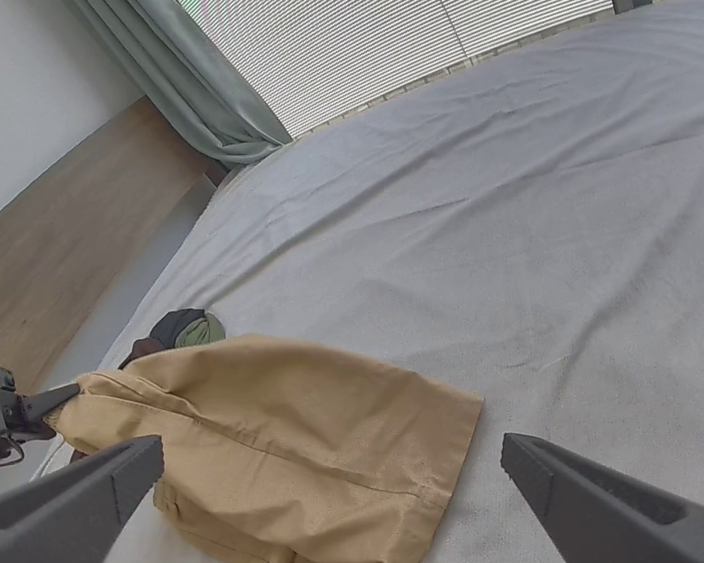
**Question:** Work out how far the surface at (435, 419) is from the camera's viewpoint.
**Answer:** approximately 333 mm

**Question:** how far away is the surface at (330, 139) from the surface at (113, 268)
**Answer:** approximately 809 mm

**Question:** How far from the camera would you say the surface at (93, 115) is?
**Answer:** approximately 1052 mm

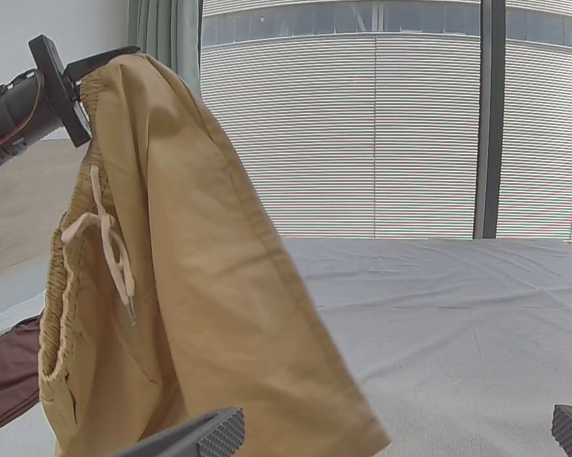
**Question:** Work out how far the surface at (319, 147) is from the camera's viewpoint.
**Answer:** approximately 1538 mm

**Question:** how far away is the surface at (532, 25) from the surface at (459, 95)
**Answer:** approximately 478 mm

**Question:** How far from the camera would you say the surface at (466, 8) is?
**Answer:** approximately 1213 mm

